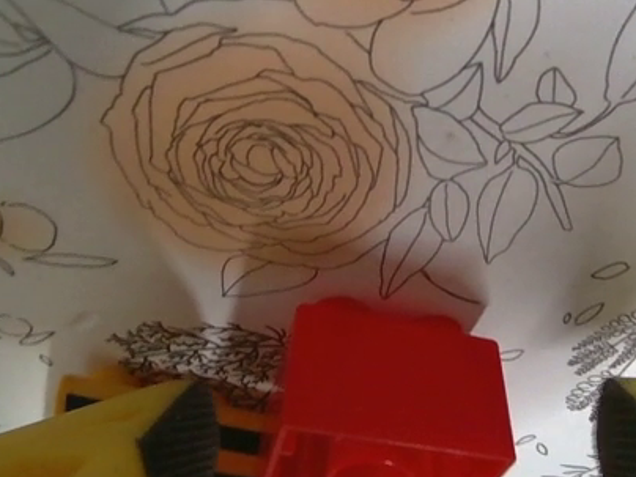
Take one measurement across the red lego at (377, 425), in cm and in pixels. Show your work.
Physical size ≈ 3.1 cm
Endpoints: (279, 406), (513, 452)
Size in the image = √((513 - 279)² + (452 - 406)²) = 238 px
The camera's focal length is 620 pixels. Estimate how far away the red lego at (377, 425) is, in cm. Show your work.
Depth = focal length · physical size / size in the image = 620 · 3.1 / 238 = 8.1 cm
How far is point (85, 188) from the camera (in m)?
0.082
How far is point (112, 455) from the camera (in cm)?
6.7
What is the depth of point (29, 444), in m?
0.071
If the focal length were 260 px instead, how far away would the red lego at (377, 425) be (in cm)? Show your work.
Depth = focal length · physical size / size in the image = 260 · 3.1 / 238 = 3.4 cm
